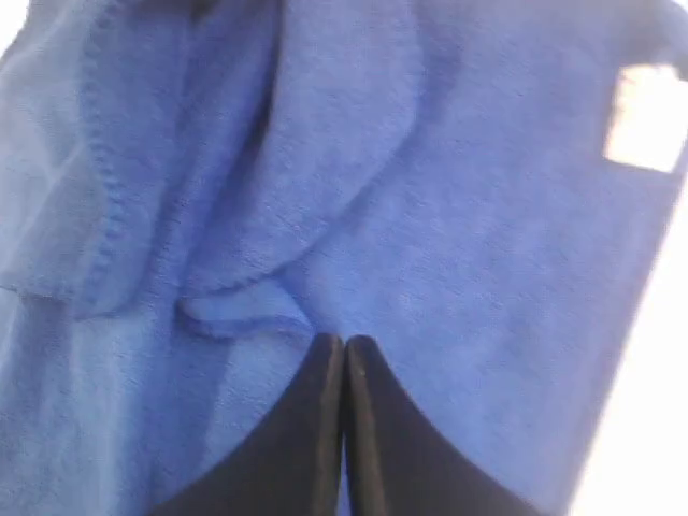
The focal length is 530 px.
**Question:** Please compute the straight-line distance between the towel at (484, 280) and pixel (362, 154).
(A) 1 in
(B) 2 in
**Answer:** (B)

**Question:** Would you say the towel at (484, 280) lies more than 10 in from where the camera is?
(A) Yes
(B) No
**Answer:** (B)

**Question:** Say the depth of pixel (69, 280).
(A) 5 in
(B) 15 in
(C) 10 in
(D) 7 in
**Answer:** (D)

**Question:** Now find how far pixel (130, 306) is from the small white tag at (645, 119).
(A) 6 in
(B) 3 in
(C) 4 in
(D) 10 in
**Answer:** (A)

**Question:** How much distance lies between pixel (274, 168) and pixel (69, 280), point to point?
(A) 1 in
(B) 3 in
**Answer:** (B)

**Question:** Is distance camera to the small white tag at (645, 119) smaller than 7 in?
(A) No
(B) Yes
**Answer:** (B)

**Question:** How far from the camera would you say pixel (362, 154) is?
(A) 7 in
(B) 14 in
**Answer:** (A)

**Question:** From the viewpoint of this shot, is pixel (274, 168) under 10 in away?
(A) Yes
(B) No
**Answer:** (A)

